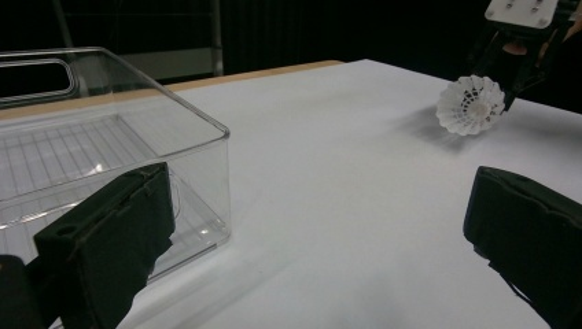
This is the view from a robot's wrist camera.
### What's the z-distance of the spot at <306, 169> from the camera?
284 mm.

### Which is closer to where the photo was taken from, the shuttlecock at pixel <470, 104> or the spot at <224, 267>?
The spot at <224, 267>.

### Give me the depth of the spot at <39, 177>.
243 mm.

### I'm trying to figure out if the spot at <472, 71> or the spot at <342, 65> is closer to the camera. Which?
The spot at <472, 71>.

### Checking: how far is the spot at <203, 100> from my camera right now?
409 mm.

### How far would I have to move to get from the shuttlecock at pixel <470, 104> to the spot at <306, 169> in a straight line?
209 mm.

### How far is the spot at <111, 15> from me, looking through this camera?
1277 mm.

